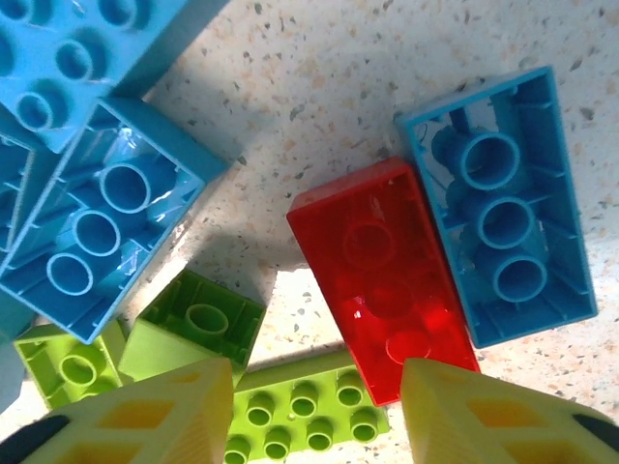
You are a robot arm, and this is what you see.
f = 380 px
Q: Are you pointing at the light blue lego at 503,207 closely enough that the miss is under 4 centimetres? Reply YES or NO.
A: NO
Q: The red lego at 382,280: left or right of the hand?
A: right
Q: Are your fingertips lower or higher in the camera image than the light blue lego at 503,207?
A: lower
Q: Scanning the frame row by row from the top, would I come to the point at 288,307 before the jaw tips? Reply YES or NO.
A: YES
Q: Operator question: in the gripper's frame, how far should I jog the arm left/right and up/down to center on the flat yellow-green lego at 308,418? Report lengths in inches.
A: 0.1 inches to the left, 1.8 inches down
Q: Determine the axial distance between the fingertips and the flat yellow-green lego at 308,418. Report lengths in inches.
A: around 1.0 inches
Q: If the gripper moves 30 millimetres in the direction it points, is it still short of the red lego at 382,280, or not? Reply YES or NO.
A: NO
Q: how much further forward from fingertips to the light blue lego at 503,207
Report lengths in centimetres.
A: around 2.3 centimetres
